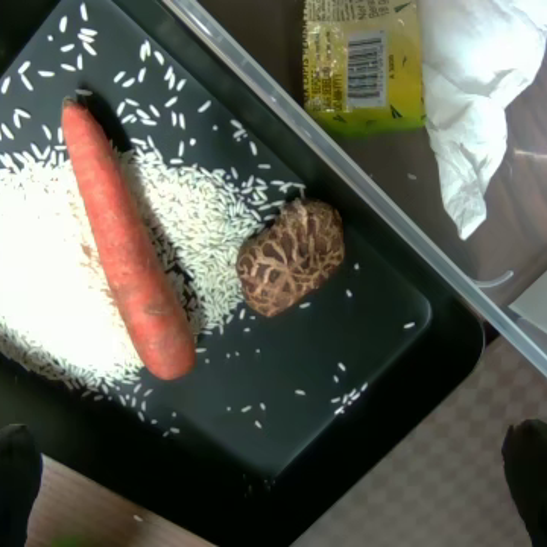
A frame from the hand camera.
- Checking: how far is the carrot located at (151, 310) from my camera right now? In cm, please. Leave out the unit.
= 22.9
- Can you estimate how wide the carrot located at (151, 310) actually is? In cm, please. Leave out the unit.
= 2.3
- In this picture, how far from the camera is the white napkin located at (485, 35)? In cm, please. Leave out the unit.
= 21.8
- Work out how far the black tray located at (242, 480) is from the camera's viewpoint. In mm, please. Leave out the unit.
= 309
